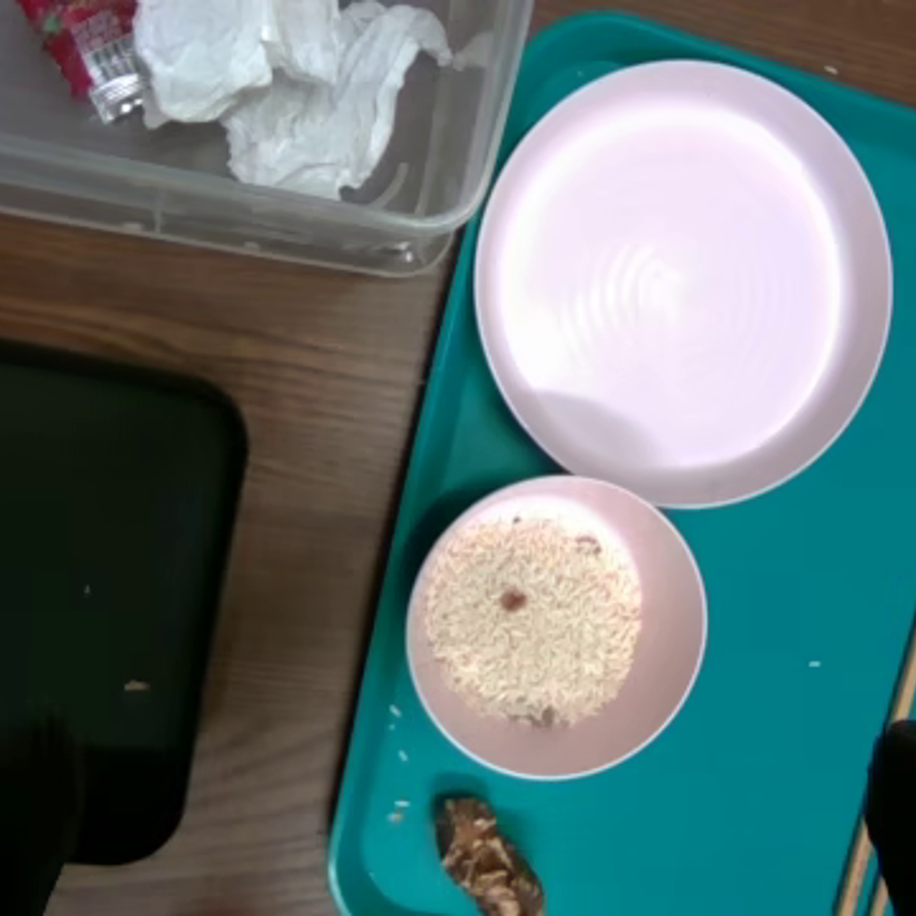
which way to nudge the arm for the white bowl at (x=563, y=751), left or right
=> right
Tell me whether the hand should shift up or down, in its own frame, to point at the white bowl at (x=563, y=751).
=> down
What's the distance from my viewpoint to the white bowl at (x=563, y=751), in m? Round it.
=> 0.34
